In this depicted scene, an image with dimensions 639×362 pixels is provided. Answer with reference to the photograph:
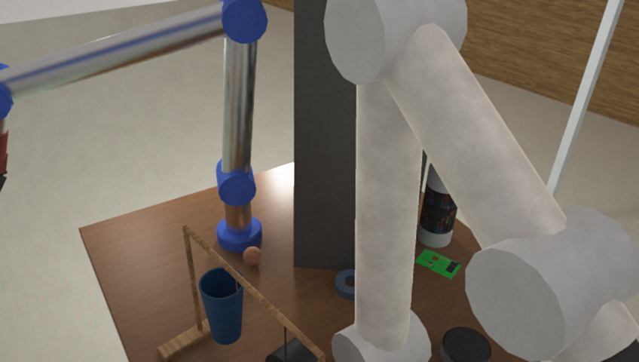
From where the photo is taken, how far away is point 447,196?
1.115 metres

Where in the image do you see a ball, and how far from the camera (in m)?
(252, 256), 1.110 m

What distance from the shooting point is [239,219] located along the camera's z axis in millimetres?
1135

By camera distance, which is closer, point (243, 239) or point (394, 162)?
point (394, 162)

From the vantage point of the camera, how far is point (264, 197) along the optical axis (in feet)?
4.374

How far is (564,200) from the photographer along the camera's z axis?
2.762 m

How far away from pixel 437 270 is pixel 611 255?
2.240ft

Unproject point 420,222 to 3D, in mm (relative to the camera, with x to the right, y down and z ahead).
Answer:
(226, 93, 1196)

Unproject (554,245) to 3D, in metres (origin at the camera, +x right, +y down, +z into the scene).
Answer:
(0.202, 0.055, 0.462)

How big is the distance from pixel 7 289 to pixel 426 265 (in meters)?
1.809

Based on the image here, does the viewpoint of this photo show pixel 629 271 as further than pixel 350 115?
No

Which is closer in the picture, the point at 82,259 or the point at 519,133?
the point at 82,259

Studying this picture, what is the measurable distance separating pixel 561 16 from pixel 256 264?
124.06 inches

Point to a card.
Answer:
(438, 263)

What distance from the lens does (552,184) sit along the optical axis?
2401mm

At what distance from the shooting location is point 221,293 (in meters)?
0.844

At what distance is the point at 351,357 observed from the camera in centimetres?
80.8

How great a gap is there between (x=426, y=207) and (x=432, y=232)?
0.198ft

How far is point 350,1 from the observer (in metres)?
0.551
